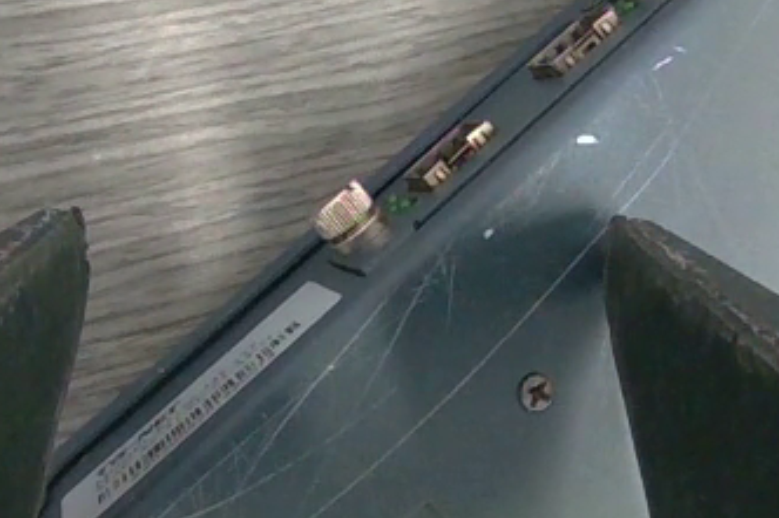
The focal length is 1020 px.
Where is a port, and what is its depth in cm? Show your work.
Pixel: (458, 146)
Edges: (411, 190), (486, 123)
Span in pixels = √((486 - 411)² + (190 - 123)²) = 101 px
Real span ≈ 1.6 cm
Distance = focal length · real span / span in pixels = 1020 · 1.6 / 101 = 16.2 cm
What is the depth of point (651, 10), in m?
0.166
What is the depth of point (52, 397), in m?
0.133
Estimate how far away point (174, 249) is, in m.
0.176
